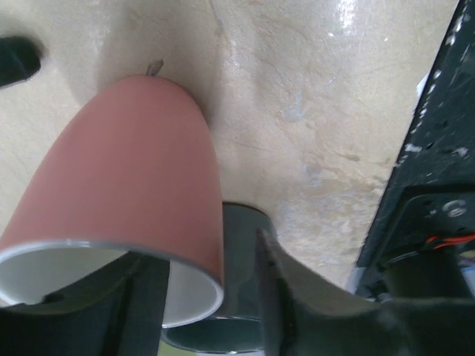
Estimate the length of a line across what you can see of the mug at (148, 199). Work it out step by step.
True size ~ 6.8 cm
Endpoints: (31, 182), (221, 211)
Size in the image = sqrt((221 - 31)**2 + (211 - 182)**2) = 192 px
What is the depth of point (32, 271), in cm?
12.2
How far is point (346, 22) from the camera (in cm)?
14.2
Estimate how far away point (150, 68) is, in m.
0.158
